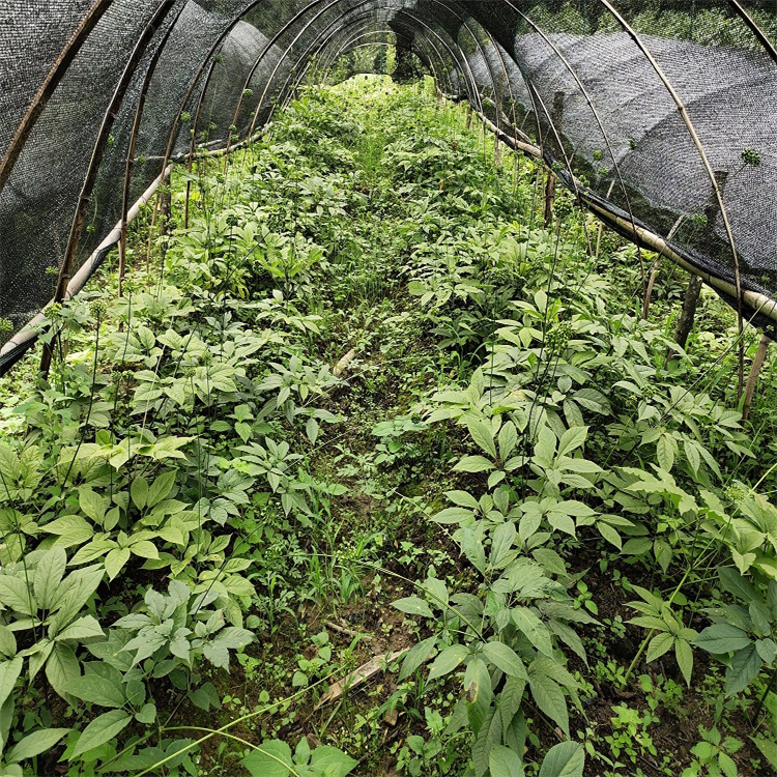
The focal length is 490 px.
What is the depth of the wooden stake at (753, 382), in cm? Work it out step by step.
Edges: (767, 336), (742, 419)
Actual size ≈ 40.2 cm
Apparent size = √((767 − 742)² + (419 − 336)²) = 87 px
Depth = focal length × actual size / apparent size = 490 × 40.2 / 87 = 226.4 cm
